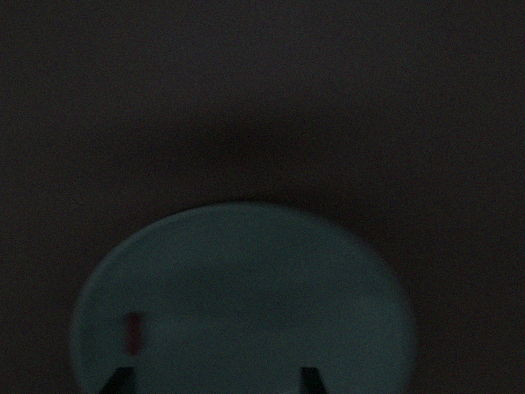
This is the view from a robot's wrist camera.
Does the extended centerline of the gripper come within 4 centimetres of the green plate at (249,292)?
Yes
